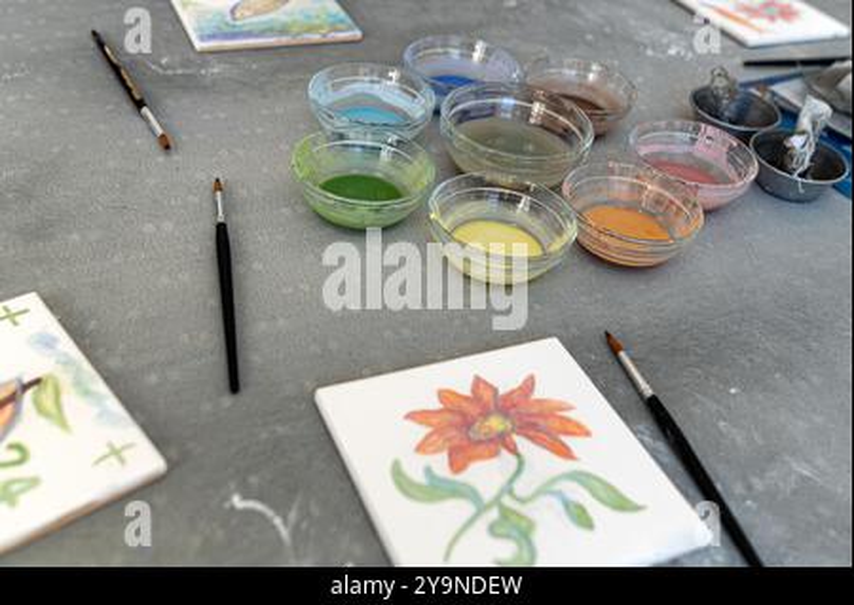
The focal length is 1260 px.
The camera's distance to the paintbrush at (686, 454) comes out to 0.615 metres.
Looking through the camera, the point at (737, 484) is about 0.612 metres away.
The paintbrush at (686, 454) and the painted flower tile at (507, 465) are 0.090 metres apart.
Seen from the camera, the painted flower tile at (507, 465) lies at a depth of 0.595 metres.
The camera depth at the small glass bowl at (515, 133) is 0.811 metres.
From the viewpoint of this photo, the point at (528, 416) is 0.620 metres away.
The distance between the lens and the point at (602, 213) is 0.756 metres.
